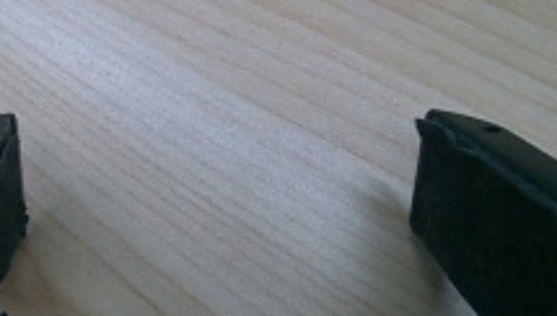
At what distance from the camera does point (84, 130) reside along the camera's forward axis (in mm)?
111

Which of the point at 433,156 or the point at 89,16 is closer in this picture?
the point at 433,156

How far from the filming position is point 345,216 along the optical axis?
0.371 ft

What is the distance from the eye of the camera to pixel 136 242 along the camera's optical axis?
104mm

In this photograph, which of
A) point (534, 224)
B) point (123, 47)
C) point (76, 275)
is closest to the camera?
point (534, 224)

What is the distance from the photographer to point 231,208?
0.361ft

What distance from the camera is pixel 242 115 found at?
4.68 inches

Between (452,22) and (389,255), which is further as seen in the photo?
(452,22)

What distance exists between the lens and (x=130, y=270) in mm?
102

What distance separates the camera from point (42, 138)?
0.109 meters

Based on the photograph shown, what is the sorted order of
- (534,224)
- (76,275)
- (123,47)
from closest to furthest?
(534,224)
(76,275)
(123,47)

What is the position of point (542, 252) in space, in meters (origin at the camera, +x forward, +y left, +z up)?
(0.072, -0.029, -0.011)

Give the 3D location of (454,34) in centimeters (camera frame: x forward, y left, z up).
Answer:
(13.6, -3.9, 2.8)

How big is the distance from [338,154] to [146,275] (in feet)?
0.148

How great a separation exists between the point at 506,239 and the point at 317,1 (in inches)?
2.99

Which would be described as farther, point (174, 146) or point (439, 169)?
point (174, 146)

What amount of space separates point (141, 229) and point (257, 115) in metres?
0.034

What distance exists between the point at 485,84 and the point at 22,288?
0.342 ft

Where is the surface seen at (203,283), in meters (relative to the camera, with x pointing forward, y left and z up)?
(0.103, 0.014, -0.023)

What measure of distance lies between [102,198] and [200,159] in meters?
0.021

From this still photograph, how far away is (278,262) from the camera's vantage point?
0.351ft

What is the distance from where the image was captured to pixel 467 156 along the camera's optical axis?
0.083 m
